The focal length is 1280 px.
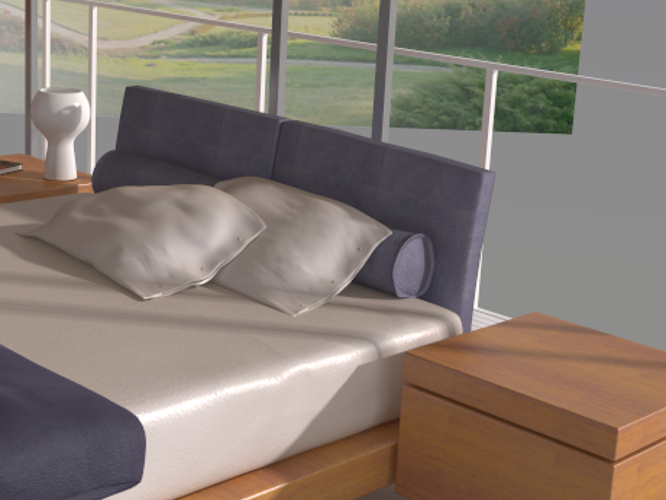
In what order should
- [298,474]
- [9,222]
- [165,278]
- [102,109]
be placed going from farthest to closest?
1. [102,109]
2. [9,222]
3. [165,278]
4. [298,474]

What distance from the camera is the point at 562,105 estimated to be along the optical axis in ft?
80.1

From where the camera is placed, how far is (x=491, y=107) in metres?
5.05

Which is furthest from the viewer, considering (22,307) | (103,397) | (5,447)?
(22,307)

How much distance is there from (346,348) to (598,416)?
2.23 feet

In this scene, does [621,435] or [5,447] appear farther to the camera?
[621,435]

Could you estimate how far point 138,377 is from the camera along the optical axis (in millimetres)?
2956

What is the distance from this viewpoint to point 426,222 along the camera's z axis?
12.3 ft

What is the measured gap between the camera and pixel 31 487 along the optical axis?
256 centimetres

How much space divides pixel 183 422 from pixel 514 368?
84cm

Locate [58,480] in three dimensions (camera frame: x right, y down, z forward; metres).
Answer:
(-0.55, 0.46, 2.60)

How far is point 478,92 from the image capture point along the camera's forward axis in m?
24.2

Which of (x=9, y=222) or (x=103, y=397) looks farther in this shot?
(x=9, y=222)

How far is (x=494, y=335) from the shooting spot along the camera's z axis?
340 centimetres

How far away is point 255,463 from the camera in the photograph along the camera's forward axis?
3084mm

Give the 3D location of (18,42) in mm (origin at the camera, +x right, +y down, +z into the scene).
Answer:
(-5667, -3730, 23086)

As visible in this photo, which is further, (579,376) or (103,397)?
(579,376)

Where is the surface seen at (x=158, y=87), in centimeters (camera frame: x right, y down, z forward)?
(-320, -298, 2355)

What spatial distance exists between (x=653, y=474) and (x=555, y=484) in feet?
0.77

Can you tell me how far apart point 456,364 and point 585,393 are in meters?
0.33

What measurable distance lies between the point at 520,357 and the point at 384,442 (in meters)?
0.42

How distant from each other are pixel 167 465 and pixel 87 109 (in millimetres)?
2311

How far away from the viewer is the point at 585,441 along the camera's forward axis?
114 inches
